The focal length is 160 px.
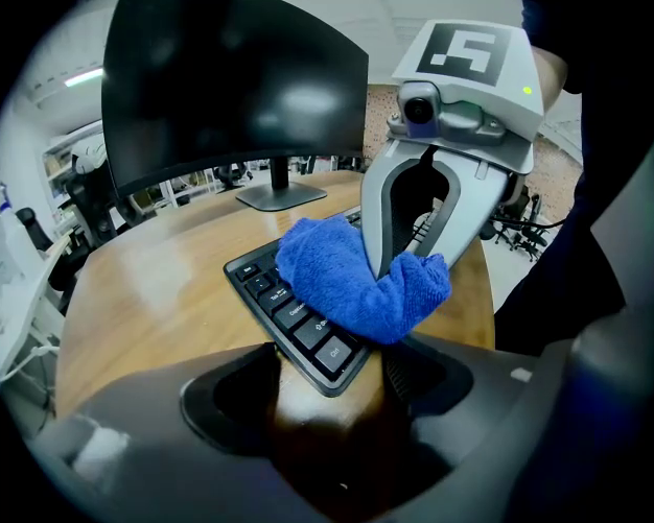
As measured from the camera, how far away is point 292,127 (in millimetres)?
261

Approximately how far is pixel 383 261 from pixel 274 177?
1.115ft

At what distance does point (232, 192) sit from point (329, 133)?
0.308 m

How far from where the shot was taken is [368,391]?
8.4 centimetres

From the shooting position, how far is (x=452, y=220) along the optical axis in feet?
0.295

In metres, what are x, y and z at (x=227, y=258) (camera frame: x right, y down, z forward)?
(-0.123, -0.004, 0.176)

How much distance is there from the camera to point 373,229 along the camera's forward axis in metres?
0.115

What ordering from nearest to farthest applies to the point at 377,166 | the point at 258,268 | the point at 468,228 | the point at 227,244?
the point at 468,228 < the point at 377,166 < the point at 258,268 < the point at 227,244

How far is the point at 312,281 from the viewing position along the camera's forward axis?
0.110 metres

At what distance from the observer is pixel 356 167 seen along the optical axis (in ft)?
8.532

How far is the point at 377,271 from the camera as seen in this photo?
0.107 meters

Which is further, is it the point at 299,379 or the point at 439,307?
the point at 439,307

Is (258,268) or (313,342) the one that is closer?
(313,342)

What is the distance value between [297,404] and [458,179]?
0.621ft

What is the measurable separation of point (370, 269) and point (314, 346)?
64mm

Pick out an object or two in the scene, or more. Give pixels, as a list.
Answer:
- monitor (290, 100)

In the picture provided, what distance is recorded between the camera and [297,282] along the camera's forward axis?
11.2cm

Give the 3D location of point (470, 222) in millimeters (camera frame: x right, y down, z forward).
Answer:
(97, -26, 82)
